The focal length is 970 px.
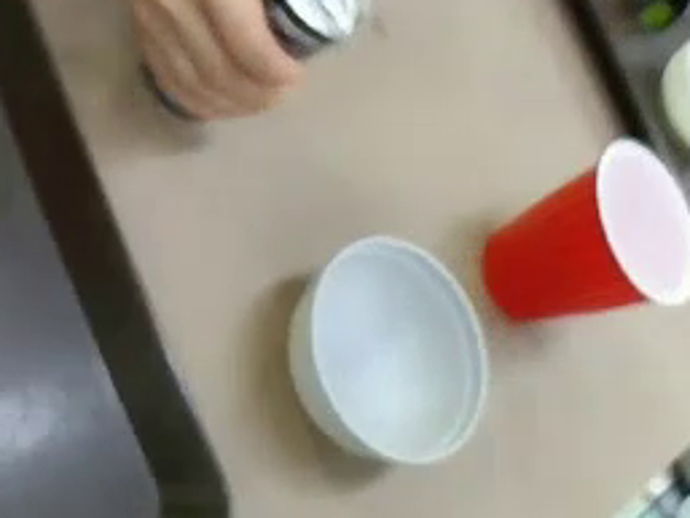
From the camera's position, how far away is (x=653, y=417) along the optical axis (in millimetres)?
674

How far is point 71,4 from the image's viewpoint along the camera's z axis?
459 mm

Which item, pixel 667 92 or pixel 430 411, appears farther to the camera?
pixel 667 92

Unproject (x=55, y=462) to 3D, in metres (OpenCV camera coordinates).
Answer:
(-0.120, 0.083, 0.384)

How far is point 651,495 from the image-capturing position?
0.934 m

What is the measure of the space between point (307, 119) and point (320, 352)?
0.157 m

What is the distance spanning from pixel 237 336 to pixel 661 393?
1.209 ft

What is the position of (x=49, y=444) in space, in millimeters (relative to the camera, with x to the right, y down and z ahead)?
(-122, 76, 385)

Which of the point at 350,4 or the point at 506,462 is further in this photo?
the point at 506,462

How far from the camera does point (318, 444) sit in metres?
0.476

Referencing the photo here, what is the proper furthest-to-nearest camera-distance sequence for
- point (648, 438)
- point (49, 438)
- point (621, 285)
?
point (648, 438) > point (621, 285) > point (49, 438)

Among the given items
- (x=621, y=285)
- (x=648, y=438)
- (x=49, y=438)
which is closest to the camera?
(x=49, y=438)

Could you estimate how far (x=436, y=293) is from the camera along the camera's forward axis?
1.645 ft

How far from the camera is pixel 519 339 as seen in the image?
599mm

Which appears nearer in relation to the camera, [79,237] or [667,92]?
[79,237]

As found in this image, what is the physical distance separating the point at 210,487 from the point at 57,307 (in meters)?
0.101

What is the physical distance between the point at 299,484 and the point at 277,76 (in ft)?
0.636

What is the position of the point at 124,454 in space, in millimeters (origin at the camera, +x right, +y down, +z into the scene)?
(-95, 84, 406)

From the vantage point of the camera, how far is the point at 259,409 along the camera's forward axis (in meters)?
0.462

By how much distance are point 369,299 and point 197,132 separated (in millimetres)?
121

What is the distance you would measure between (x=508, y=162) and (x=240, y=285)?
248mm

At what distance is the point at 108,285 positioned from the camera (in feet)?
1.334

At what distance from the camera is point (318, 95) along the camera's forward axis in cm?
54.9
